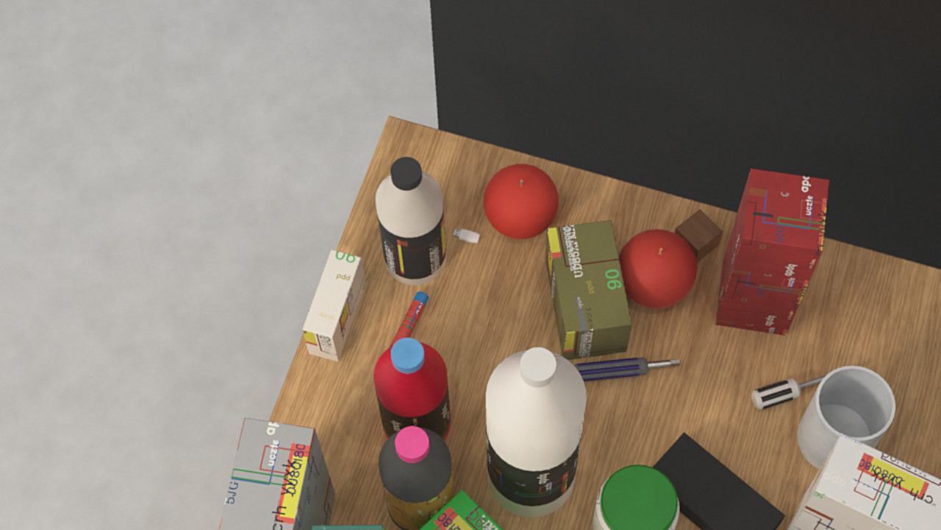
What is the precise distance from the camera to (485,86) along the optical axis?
80.98 inches

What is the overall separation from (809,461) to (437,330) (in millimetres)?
402

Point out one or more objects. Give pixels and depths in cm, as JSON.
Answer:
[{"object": "plug", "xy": [467, 235], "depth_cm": 175.9}, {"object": "cube", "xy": [700, 234], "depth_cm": 172.4}]

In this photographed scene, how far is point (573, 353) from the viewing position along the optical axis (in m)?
1.690

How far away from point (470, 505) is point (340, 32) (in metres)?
1.240

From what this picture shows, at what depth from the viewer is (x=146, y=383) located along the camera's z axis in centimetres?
239.0

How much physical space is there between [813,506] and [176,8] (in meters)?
1.558

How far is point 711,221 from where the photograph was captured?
1.730 meters

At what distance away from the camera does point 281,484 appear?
144.1 cm

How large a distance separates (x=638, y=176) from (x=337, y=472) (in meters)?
0.677

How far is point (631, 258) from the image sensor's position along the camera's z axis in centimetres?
167.9

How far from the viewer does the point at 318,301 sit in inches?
65.49

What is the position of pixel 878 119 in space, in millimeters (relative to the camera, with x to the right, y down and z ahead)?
(456, -162, 1843)

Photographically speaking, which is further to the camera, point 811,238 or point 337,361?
point 337,361

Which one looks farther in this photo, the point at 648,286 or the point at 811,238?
the point at 648,286

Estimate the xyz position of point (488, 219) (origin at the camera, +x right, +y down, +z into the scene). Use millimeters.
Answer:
(19, -48, 1736)

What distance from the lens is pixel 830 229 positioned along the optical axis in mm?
2103

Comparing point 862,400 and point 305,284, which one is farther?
point 305,284
